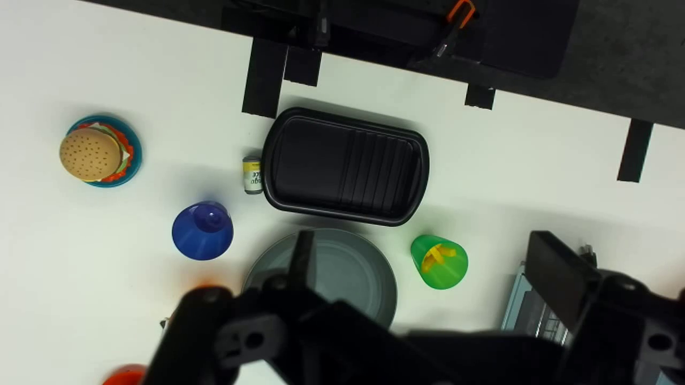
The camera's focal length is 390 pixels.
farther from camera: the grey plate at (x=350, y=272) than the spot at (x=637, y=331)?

yes

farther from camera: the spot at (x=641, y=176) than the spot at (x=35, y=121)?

yes

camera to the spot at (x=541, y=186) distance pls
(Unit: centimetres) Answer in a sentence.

I'd say 68.7 centimetres.

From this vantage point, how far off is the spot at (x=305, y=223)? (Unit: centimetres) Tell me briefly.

63.3 centimetres, roughly.

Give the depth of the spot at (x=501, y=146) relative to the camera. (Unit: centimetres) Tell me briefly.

About 65.8 centimetres from the camera.

